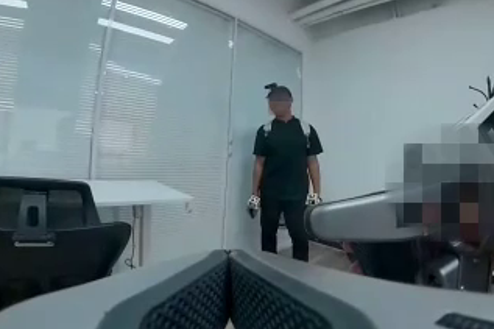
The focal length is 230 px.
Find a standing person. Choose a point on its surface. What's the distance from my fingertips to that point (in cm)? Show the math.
Where the fingertips would meet: pixel (243, 243), depth ≈ 11.0 cm
Standing person: pixel (281, 166), depth ≈ 180.5 cm
Ahead = object depth - fingertip depth = 180.5 - 11.0 = 169.5 cm
Right of the fingertips ≈ 41.7 cm
Down from the fingertips ≈ 18.2 cm
Total distance = sqrt(ahead^2 + right^2 + down^2) = sqrt(169.5^2 + 41.7^2 + 18.2^2) = 175.5 cm
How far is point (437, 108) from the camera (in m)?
1.722
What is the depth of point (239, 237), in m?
2.082
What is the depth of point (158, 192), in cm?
114.2
